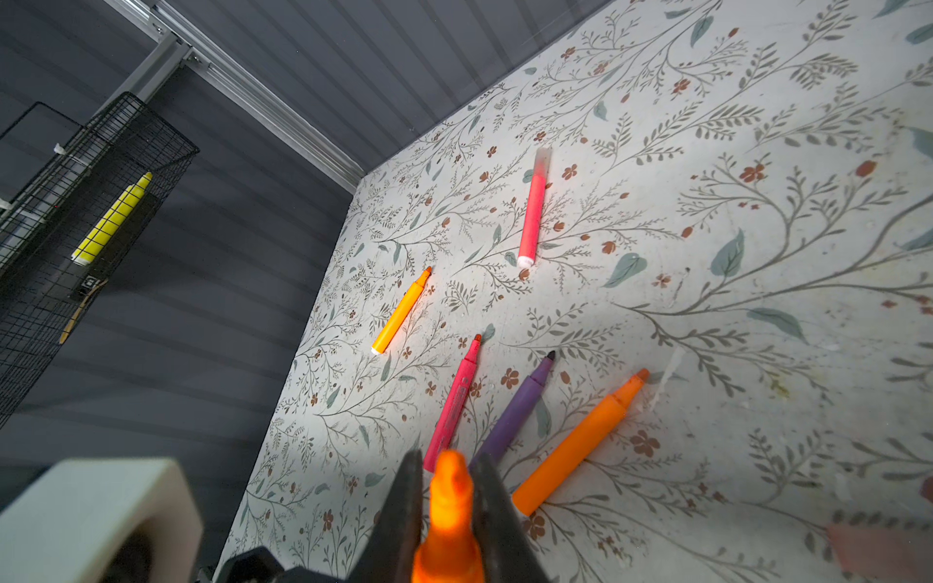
[request] Cutting away the image from the bottom up, is the yellow-orange pen @ x=413, y=294 gone before the pink-red pen @ x=452, y=411?
[A] no
[B] yes
[reply] [A]
[request] Seen from the wrist camera, should the robot steer its gripper right or left to retreat from the purple pen @ x=520, y=407?
[A] left
[B] right
[reply] [A]
[request] Were both items moved onto the same ray from the camera without changing their distances, which would be the occluded one, the yellow-orange pen @ x=413, y=294 or the purple pen @ x=520, y=407?
[A] the purple pen
[B] the yellow-orange pen
[reply] [B]
